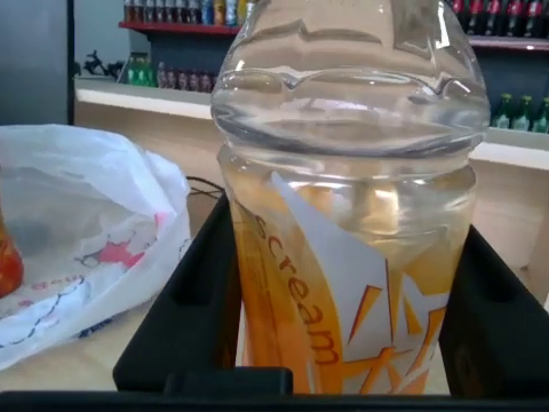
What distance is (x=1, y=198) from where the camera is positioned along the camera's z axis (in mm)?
473

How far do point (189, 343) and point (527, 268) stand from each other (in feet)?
1.717

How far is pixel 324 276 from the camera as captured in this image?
0.251 ft

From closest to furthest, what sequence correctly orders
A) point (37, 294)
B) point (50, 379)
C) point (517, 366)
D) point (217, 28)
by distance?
point (517, 366)
point (50, 379)
point (37, 294)
point (217, 28)

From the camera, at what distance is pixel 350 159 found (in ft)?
0.247

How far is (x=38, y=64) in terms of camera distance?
0.616 meters

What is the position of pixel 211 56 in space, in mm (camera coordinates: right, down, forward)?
(-379, -900, 2303)

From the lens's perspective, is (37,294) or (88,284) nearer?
(88,284)

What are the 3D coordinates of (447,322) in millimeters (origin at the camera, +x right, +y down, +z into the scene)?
(42, 28, 88)

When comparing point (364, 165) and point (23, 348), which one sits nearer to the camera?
point (364, 165)

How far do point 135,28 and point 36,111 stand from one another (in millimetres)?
2152

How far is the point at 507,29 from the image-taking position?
1.409 meters

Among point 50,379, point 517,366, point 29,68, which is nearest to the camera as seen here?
point 517,366

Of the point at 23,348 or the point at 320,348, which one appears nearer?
the point at 320,348

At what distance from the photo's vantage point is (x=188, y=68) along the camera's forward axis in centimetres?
241.8

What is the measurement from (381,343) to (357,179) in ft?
0.122

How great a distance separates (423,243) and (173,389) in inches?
2.14

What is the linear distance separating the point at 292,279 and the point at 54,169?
475 millimetres

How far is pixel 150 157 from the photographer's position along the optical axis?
47.8 cm

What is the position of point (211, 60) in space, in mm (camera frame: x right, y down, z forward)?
(-380, -880, 2306)

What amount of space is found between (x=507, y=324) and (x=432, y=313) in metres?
0.015

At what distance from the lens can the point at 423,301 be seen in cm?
7.9

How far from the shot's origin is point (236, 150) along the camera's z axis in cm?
8.7
